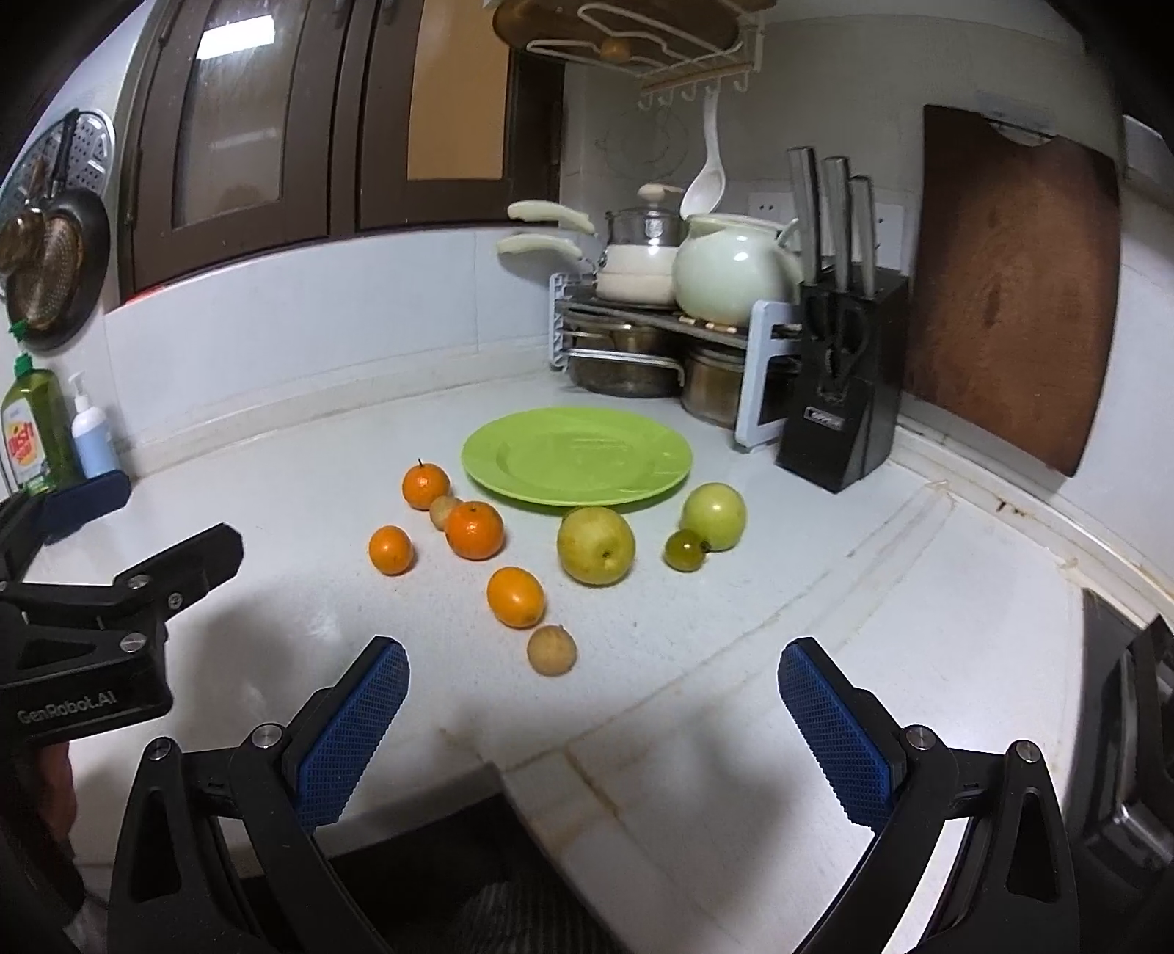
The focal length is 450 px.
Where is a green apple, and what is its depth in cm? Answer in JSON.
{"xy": [714, 516], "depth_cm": 31.1}
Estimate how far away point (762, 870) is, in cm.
13.3
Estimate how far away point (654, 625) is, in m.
0.26
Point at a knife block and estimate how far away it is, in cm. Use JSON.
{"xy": [841, 397], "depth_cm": 38.4}
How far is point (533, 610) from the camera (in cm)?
24.5
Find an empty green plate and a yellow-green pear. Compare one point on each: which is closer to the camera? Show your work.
Empty green plate: pixel (577, 456), depth ≈ 44.9 cm
Yellow-green pear: pixel (595, 545), depth ≈ 27.1 cm
Compare the depths: 27.1 < 44.9
Answer: yellow-green pear
